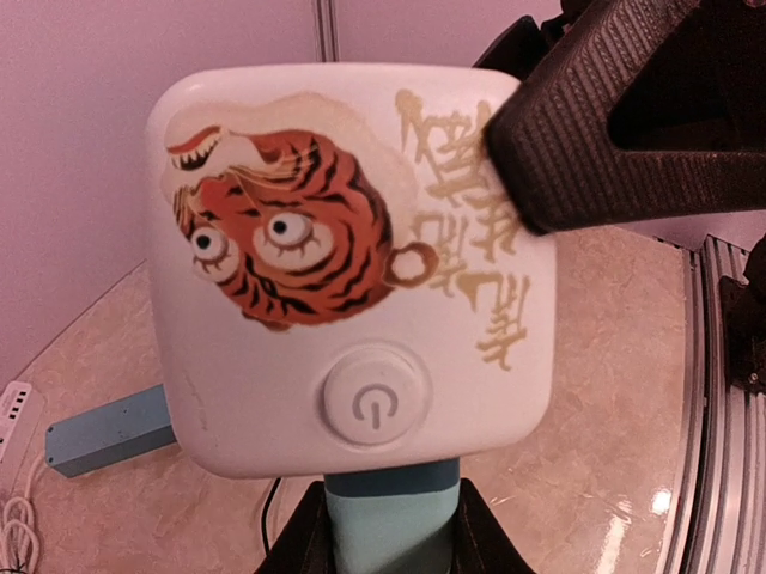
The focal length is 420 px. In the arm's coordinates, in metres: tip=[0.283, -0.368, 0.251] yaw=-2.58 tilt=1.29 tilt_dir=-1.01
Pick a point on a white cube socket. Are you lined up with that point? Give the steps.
White cube socket: pixel (354, 286)
Where the gripper would land if lowered vertically: (389, 497)
Gap right in the picture ≈ -0.003 m
Gap up in the picture ≈ 0.003 m
Picture right, in the arm's axes = (cos(yaw), sin(yaw)) = (cos(-2.58), sin(-2.58)) = (-0.846, -0.533)
Picture up, in the arm's axes = (-sin(yaw), cos(yaw)) = (0.533, -0.846)
Move = gap right · picture right + gap up · picture up = -0.003 · (-0.846, -0.533) + 0.003 · (0.533, -0.846) = (0.004, -0.001) m
Goal = tip + move = (0.283, -0.368) + (0.004, -0.001) = (0.287, -0.369) m
Length of the move = √(0.004² + (-0.001)²) = 0.004 m
Lined up (within 0.02 m)? 0.004 < 0.02, so yes
